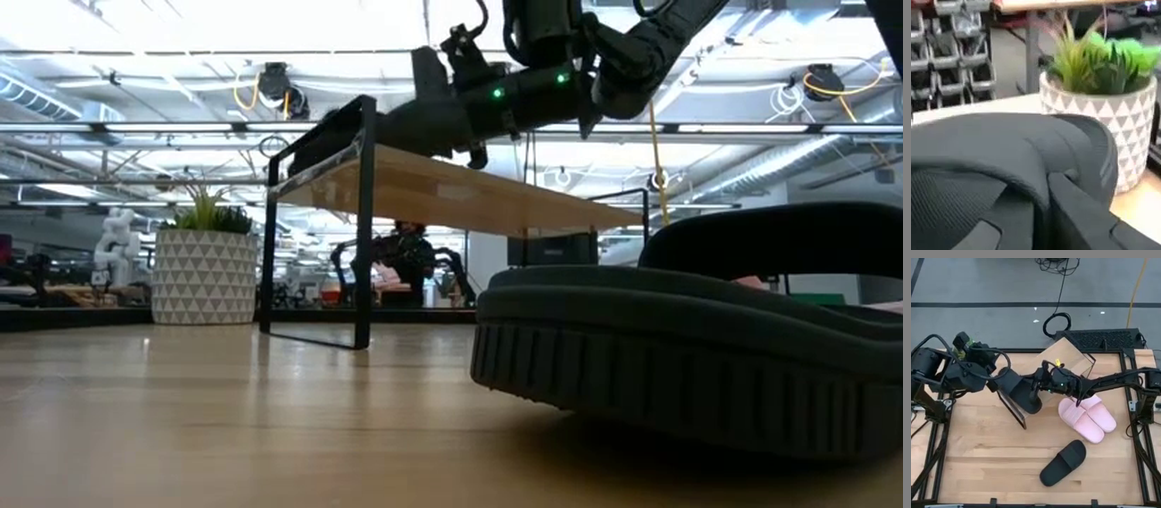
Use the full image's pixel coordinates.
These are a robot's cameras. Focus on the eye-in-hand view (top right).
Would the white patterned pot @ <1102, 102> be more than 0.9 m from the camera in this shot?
no

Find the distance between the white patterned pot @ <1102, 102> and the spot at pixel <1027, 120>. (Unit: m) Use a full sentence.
The straight-line distance between the white patterned pot @ <1102, 102> and the spot at pixel <1027, 120> is 0.253 m.

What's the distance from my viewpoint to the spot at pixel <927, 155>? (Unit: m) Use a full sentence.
The spot at pixel <927, 155> is at a depth of 0.094 m.

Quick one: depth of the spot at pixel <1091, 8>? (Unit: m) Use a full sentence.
The distance from the camera to the spot at pixel <1091, 8> is 2.626 m.

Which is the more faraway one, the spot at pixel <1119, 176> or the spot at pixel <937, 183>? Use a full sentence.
Of the two, the spot at pixel <1119, 176> and the spot at pixel <937, 183>, the farther is the spot at pixel <1119, 176>.

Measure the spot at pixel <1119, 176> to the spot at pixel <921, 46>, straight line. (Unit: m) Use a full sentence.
The Euclidean distance from the spot at pixel <1119, 176> to the spot at pixel <921, 46> measures 1.779 m.

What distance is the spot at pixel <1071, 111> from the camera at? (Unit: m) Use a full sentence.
The spot at pixel <1071, 111> appears at a camera distance of 0.386 m.

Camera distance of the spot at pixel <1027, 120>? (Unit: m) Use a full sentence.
Looking through the camera, the spot at pixel <1027, 120> is about 0.133 m away.

